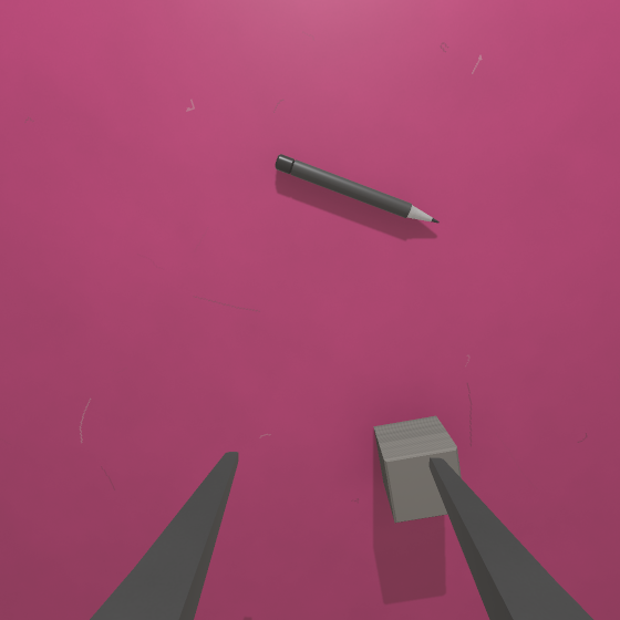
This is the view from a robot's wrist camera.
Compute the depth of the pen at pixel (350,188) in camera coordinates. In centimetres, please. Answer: 19.9cm
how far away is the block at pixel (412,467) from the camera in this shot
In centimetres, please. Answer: 19.6cm
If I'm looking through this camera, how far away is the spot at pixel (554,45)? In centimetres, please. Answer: 19.3cm
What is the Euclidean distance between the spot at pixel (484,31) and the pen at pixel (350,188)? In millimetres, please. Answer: 97mm
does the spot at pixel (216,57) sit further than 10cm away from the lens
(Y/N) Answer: Y
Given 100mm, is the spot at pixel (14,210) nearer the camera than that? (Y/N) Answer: N
